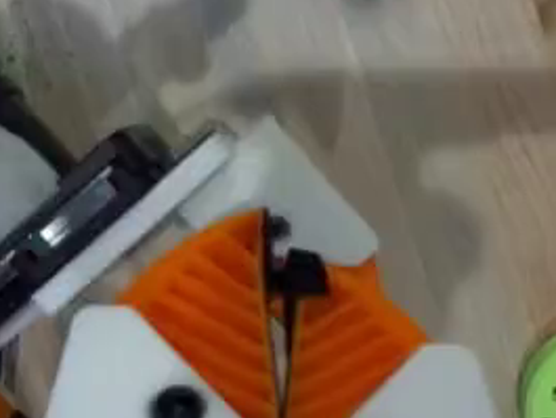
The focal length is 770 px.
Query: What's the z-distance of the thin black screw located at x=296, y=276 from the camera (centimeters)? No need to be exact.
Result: Around 18 cm.
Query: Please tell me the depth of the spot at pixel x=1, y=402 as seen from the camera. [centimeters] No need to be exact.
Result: Around 26 cm.
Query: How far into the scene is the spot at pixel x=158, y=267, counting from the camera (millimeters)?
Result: Roughly 173 mm.
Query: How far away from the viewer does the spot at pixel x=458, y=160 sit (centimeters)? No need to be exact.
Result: About 39 cm from the camera.
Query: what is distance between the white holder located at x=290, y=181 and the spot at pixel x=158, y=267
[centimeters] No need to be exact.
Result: Around 7 cm.
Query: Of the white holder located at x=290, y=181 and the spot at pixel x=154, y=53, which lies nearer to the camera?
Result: Should be the white holder located at x=290, y=181.
